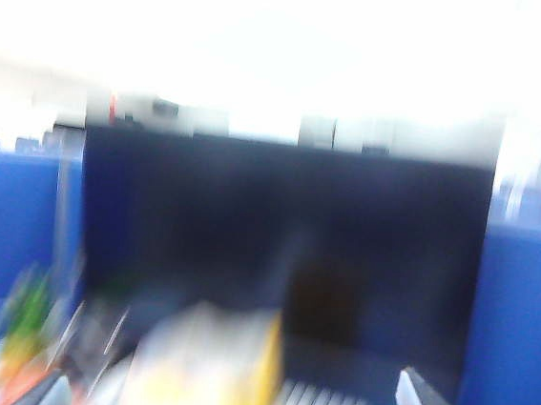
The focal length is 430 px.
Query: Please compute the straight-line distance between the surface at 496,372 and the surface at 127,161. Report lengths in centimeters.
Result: 65.3 cm
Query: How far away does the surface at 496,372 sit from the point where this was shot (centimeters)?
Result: 64.8 cm
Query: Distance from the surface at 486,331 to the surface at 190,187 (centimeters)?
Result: 49.3 cm
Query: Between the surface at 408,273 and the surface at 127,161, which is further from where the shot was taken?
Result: the surface at 127,161
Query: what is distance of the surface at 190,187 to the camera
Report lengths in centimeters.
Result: 65.7 cm
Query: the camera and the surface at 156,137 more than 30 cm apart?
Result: yes
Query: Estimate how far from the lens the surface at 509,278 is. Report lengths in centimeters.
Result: 62.7 cm
